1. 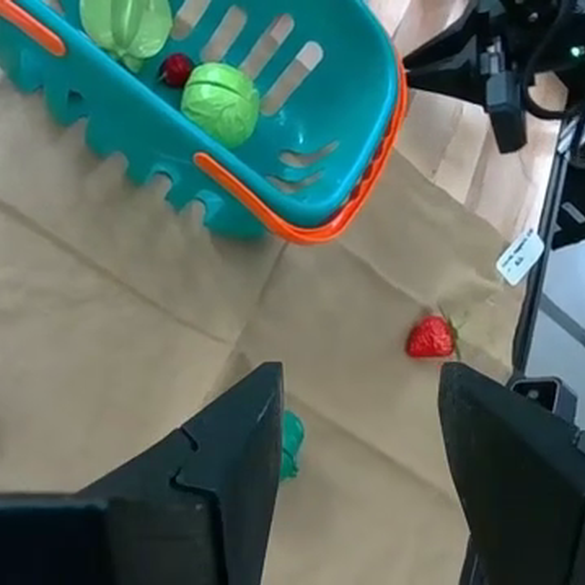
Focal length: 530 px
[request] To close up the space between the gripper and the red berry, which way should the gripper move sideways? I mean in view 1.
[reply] Left
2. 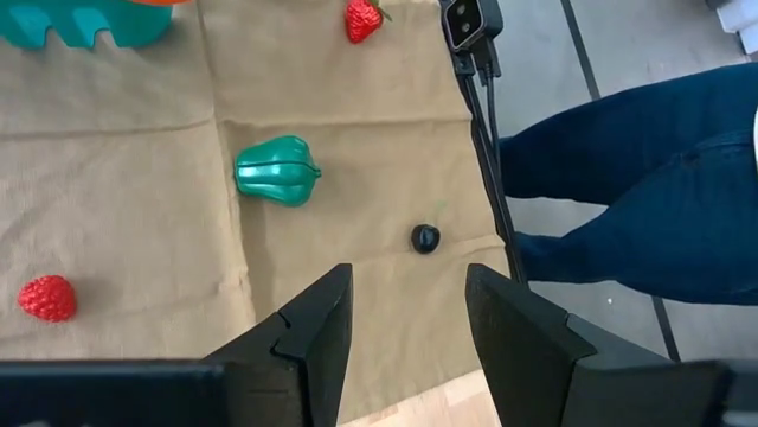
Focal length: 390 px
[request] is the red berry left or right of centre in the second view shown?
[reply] Left
